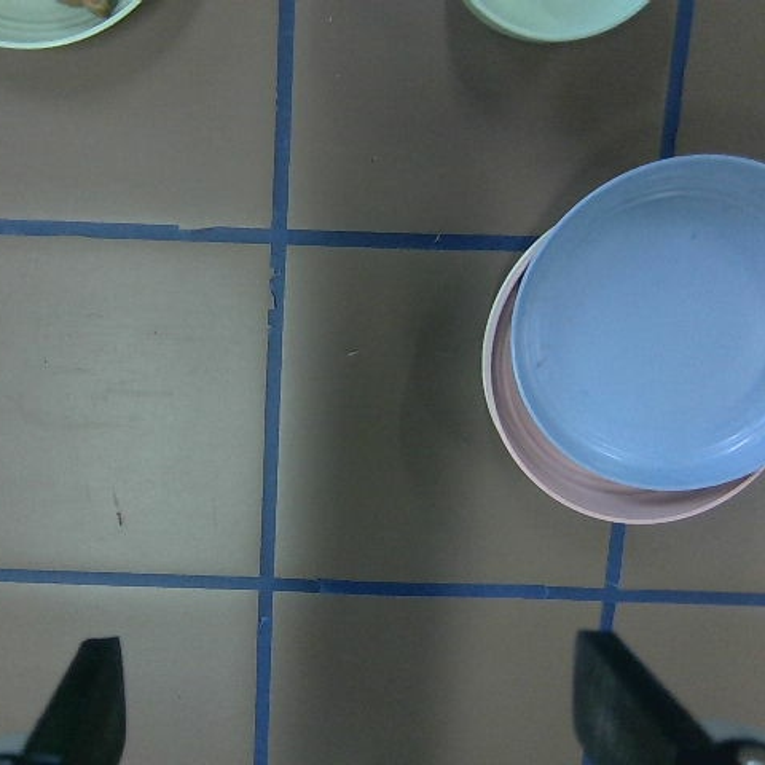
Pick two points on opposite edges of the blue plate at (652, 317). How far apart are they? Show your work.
Physical size ~ 19.9 cm
Opposite edges: (651, 163), (651, 488)
Size in the image = 488 - 163 = 325 px
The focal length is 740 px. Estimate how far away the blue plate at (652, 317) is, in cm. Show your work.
Distance = focal length * physical size / size in the image = 740 * 19.9 / 325 = 45.3 cm
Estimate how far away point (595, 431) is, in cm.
48.2
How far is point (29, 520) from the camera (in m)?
0.517
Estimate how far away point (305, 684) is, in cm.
53.8
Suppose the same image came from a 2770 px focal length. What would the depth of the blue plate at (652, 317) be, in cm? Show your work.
Distance = focal length * physical size / size in the image = 2770 * 19.9 / 325 = 169.6 cm
